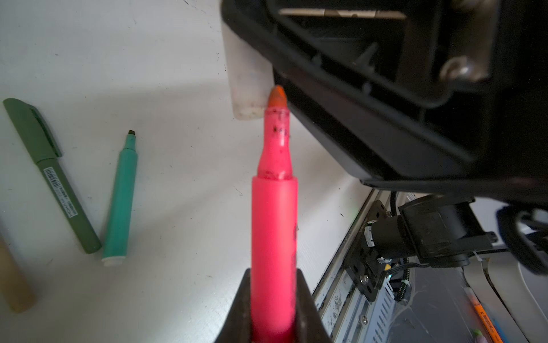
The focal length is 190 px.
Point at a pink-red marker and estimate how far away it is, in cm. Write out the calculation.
Location: (274, 182)
Opposite edges: (252, 213), (296, 214)
Apparent size = √((296 − 252)² + (214 − 213)²) = 44 px
True size ≈ 1.5 cm
Distance from the camera = focal length × true size / apparent size = 190 × 1.5 / 44 = 6.5 cm
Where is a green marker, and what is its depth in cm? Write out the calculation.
Location: (115, 251)
Opposite edges: (113, 265), (133, 131)
Apparent size = √((133 − 113)² + (265 − 131)²) = 135 px
True size ≈ 11.7 cm
Distance from the camera = focal length × true size / apparent size = 190 × 11.7 / 135 = 16.5 cm
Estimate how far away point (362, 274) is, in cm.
29.9
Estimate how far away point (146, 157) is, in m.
0.201
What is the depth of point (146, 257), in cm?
16.9
